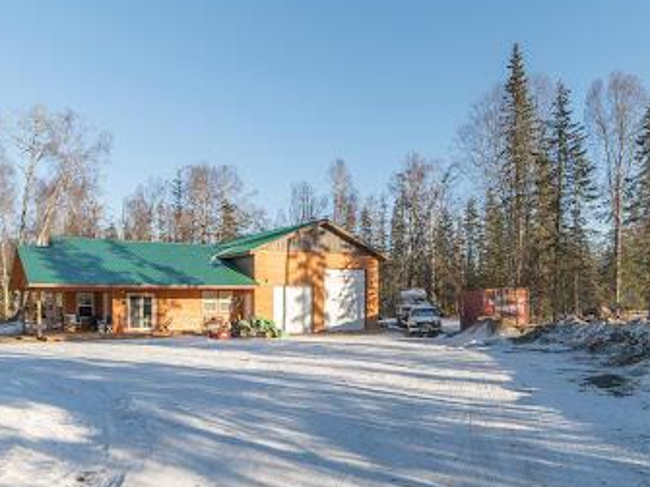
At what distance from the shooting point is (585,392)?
11.8 meters

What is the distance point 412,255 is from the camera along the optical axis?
5638 cm

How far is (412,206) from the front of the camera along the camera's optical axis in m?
53.0

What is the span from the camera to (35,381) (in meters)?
12.0

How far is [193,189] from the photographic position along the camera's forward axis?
57008 millimetres

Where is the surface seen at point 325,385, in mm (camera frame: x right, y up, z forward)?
(-27, -2931, 11972)

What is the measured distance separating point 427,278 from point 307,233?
76.2 feet

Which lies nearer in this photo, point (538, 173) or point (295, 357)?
point (295, 357)

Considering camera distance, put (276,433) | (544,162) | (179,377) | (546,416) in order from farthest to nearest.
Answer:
(544,162), (179,377), (546,416), (276,433)

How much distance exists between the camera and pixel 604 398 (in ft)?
36.7

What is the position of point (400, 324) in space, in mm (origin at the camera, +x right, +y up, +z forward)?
(4267, -4852, 34820)

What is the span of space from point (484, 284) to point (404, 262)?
28.6 feet

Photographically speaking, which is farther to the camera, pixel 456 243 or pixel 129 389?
pixel 456 243

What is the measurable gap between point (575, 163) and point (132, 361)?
35.3 m

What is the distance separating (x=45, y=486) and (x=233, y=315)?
25683 mm

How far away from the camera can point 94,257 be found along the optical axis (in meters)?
30.2

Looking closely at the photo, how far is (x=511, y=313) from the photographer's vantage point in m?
31.6

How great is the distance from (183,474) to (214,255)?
28491 mm

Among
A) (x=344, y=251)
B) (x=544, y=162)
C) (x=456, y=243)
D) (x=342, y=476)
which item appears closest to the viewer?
(x=342, y=476)

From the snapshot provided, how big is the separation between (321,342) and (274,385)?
1275cm

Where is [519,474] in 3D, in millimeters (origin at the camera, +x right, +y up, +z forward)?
(2100, -2546, 6526)

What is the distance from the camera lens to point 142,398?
10167 millimetres

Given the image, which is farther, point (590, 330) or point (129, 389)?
point (590, 330)
